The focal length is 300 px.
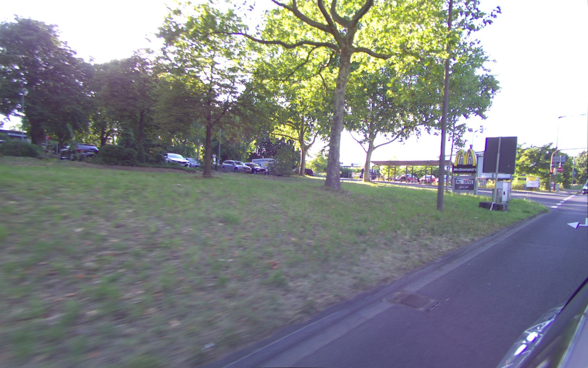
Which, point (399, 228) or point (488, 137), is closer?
point (399, 228)

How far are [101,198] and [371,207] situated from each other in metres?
7.19

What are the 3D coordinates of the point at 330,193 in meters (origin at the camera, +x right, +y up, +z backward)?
(1.38, -0.44, -10.41)

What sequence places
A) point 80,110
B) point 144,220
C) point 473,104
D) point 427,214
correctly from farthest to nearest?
point 80,110 > point 473,104 > point 427,214 > point 144,220

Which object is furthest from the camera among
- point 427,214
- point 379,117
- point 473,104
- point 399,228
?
point 379,117

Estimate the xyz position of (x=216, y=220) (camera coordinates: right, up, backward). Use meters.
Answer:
(-1.41, -0.75, -5.85)

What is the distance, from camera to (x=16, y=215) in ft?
14.4

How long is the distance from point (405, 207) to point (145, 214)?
8.06 meters

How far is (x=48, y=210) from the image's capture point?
472 cm

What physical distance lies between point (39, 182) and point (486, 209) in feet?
49.9

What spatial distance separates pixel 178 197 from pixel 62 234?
2.65 meters

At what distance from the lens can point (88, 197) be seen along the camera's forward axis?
564cm

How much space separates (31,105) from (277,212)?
36640mm

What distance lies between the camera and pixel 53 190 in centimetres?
556

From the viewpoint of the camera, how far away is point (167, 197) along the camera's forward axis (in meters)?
6.60

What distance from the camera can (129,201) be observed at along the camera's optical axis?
5.91m

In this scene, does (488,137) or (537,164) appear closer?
(488,137)

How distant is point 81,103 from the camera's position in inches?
1388

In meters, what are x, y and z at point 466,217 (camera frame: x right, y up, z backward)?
(5.76, -1.17, -9.91)

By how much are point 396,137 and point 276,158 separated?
643 inches

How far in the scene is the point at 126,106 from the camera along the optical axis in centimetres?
2365

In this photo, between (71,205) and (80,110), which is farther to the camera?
(80,110)

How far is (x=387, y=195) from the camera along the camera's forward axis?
12983 mm
